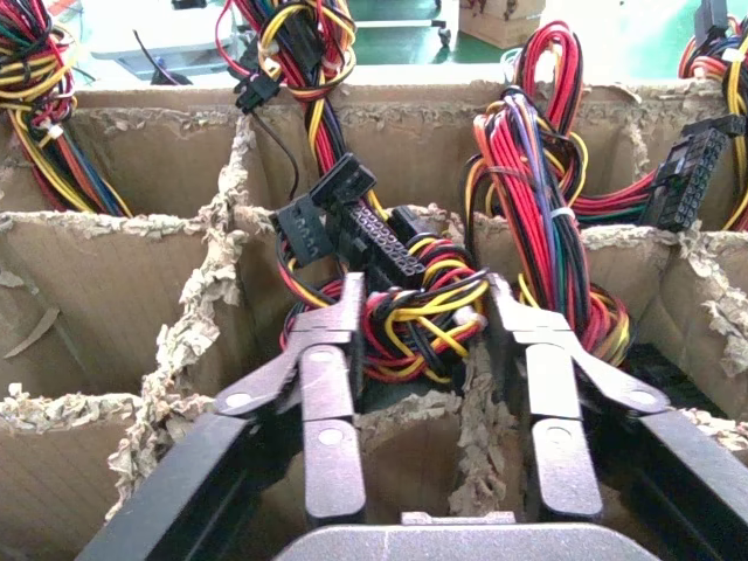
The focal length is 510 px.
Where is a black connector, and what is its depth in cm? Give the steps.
Pixel: (257, 88)
Endpoints: (236, 102), (272, 78)
Span in the image = sqrt((272 - 236)**2 + (102 - 78)**2) = 43 px
Physical span ~ 2.0 cm
Depth = focal length * physical span / span in the image = 510 * 2.0 / 43 = 23.7 cm
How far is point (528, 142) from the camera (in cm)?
19.1
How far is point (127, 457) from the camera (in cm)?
13.1
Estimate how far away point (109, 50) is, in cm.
208.0
